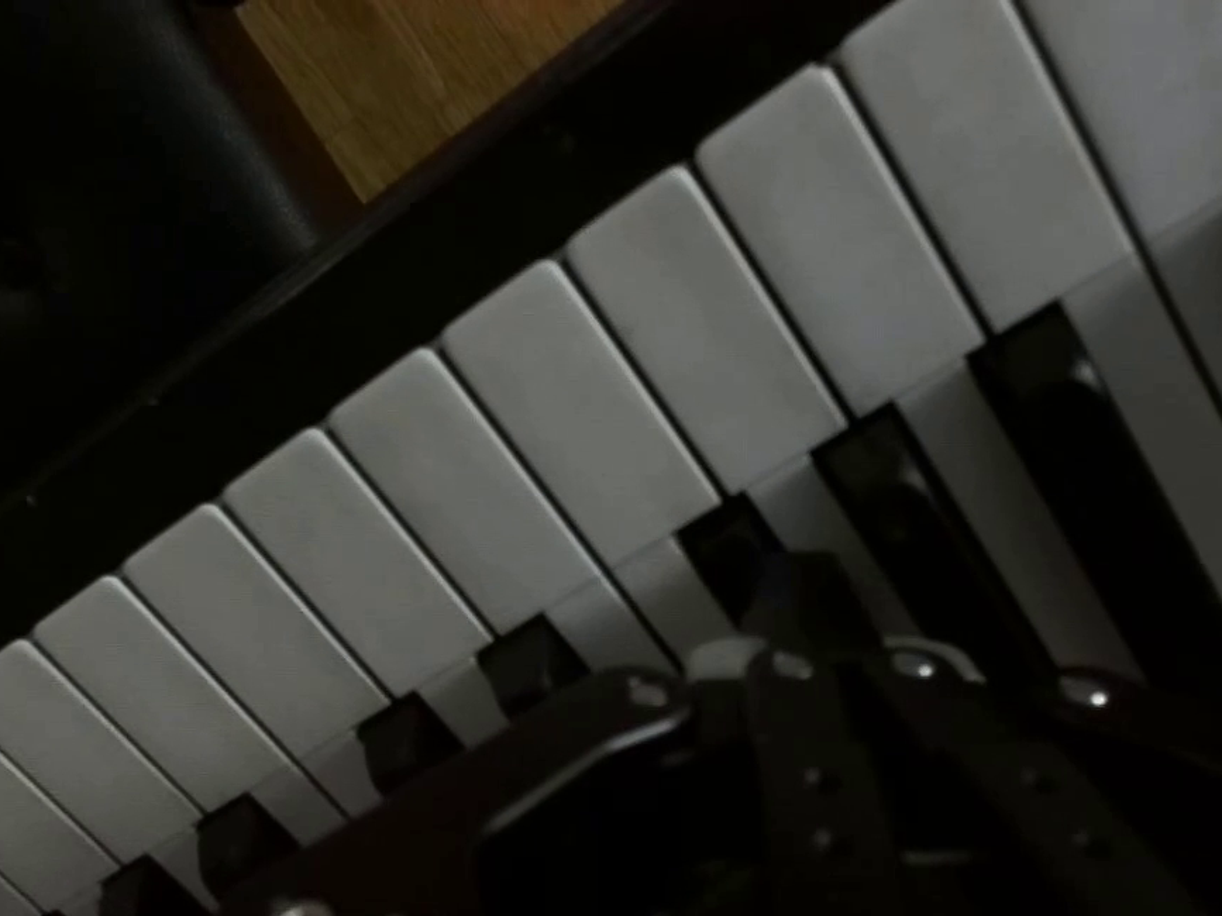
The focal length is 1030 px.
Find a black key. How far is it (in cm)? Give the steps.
Location: (730, 541)
Opposite edges: (701, 580), (773, 532)
Apparent size = √((773 - 701)² + (580 - 532)²) = 87 px
Actual size ≈ 1.4 cm
Distance from the camera = focal length × actual size / apparent size = 1030 × 1.4 / 87 = 16.6 cm
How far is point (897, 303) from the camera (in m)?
0.154
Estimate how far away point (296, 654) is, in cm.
18.4
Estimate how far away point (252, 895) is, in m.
0.089
